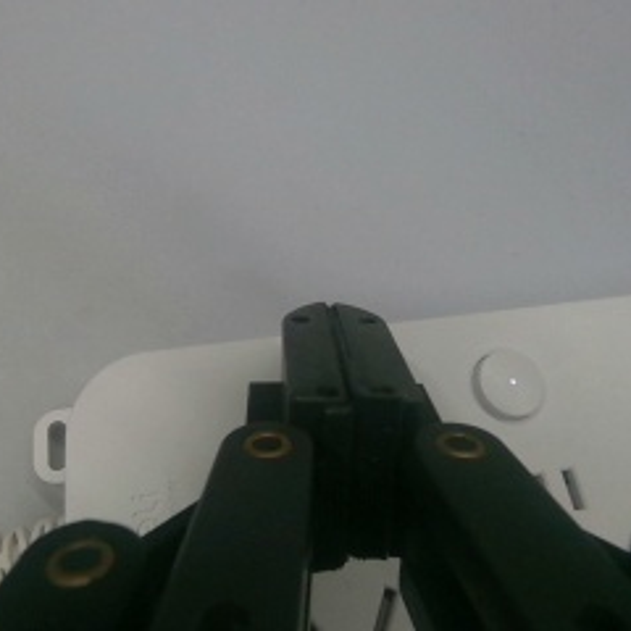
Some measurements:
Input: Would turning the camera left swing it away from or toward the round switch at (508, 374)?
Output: Away from
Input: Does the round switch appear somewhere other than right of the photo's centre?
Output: No
